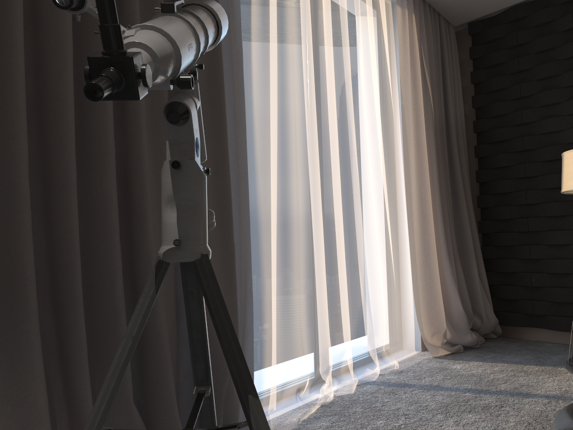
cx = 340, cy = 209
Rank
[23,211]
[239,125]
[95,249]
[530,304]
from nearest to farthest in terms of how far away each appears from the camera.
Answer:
[23,211] → [95,249] → [239,125] → [530,304]

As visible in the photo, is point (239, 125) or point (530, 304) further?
point (530, 304)

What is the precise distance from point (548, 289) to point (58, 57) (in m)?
3.24

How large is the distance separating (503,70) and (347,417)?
284 centimetres

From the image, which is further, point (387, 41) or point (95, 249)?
point (387, 41)

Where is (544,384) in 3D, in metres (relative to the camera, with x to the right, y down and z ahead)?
(1.05, 0.90, 2.53)

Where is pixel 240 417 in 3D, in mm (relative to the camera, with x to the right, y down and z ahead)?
(-368, 760, 1800)

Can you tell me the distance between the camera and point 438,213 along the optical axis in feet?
10.9

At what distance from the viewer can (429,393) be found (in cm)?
244

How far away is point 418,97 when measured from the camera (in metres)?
3.35

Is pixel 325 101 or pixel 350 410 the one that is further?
pixel 325 101

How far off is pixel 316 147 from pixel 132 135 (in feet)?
3.35

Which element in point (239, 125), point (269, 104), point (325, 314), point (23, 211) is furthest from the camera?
point (325, 314)

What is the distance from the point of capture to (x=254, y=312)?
6.67 feet

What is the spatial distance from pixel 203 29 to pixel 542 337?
11.0ft

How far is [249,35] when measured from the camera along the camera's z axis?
2133mm

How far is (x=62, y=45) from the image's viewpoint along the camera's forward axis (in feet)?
4.46

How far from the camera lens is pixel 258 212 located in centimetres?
209

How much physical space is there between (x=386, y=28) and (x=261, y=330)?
2130 mm

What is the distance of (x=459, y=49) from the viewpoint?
4.12 m

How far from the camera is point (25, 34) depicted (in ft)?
4.55

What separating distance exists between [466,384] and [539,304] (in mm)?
1240

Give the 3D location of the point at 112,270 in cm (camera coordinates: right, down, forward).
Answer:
(-65, 17, 140)
